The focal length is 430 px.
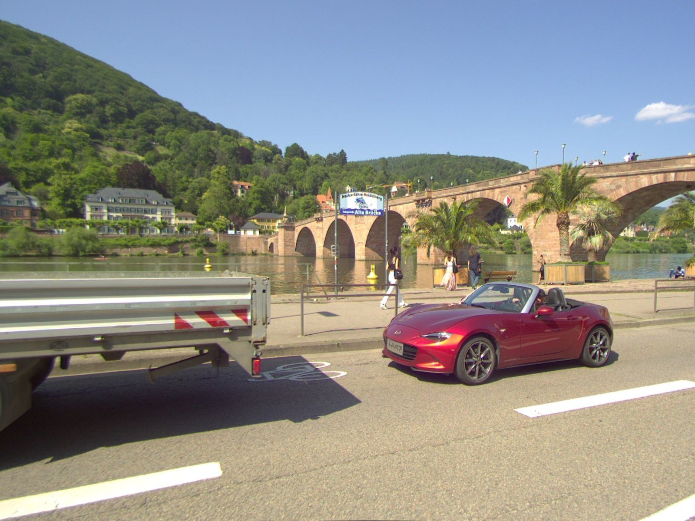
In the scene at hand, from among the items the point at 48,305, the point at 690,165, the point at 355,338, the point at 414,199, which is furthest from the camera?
the point at 414,199

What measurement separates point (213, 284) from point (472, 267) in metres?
12.0

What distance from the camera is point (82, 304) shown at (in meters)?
3.24

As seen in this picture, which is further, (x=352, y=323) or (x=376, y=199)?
(x=376, y=199)

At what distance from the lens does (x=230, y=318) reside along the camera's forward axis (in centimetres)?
369

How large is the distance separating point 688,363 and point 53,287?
885 centimetres

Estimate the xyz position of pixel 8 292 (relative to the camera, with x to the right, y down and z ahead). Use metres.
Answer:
(-3.83, 0.35, 5.11)

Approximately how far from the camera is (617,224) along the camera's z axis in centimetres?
5110

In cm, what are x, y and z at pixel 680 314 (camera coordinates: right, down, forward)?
(910, 142, 1113)

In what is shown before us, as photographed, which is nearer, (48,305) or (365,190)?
(48,305)

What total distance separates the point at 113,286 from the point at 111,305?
2.54 meters

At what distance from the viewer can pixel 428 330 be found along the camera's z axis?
5.39m

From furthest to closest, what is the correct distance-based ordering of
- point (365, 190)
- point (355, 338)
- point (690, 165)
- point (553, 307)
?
point (690, 165), point (365, 190), point (355, 338), point (553, 307)

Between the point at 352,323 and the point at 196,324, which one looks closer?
the point at 196,324

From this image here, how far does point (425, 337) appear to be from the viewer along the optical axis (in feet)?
17.4

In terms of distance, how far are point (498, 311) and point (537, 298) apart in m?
1.11

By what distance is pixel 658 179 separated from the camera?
40.4 metres

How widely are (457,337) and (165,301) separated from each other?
10.8ft

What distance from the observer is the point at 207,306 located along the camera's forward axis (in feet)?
11.9

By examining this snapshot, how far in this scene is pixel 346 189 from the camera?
13.4 metres

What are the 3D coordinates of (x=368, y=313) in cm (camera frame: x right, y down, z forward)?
(52, 123, 1023)

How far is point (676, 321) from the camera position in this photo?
10.3 m

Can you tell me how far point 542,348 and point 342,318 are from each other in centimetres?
471
